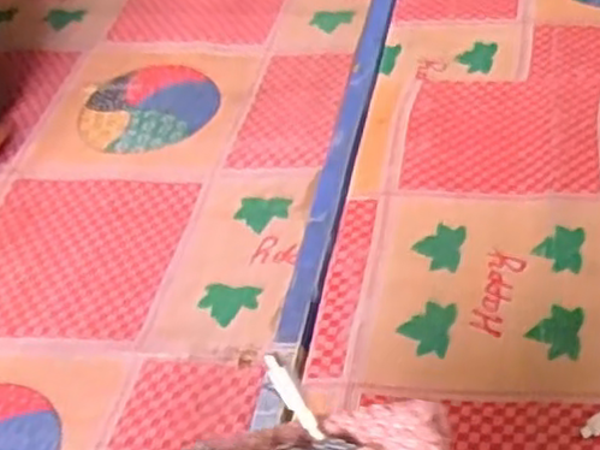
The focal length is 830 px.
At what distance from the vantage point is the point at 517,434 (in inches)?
17.63

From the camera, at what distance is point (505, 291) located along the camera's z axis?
517 millimetres

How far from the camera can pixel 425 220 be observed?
0.574 metres

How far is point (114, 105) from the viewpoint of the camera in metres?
0.739

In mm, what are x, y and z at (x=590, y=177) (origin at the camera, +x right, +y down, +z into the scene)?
(205, -35, 565)

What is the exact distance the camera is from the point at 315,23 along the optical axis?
2.524 ft

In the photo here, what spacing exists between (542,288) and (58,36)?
52.2 cm

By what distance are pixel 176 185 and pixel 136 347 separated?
5.68 inches

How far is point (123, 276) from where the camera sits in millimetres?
611

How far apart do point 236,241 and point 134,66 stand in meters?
0.238

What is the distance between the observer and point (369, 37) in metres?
0.733

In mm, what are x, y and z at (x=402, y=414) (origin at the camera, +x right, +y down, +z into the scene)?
(39, 71, 308)

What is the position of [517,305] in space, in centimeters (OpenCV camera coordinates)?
(13.7, 5.0, 50.8)

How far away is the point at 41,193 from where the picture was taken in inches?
26.89

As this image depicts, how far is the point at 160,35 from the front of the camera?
2.646 ft
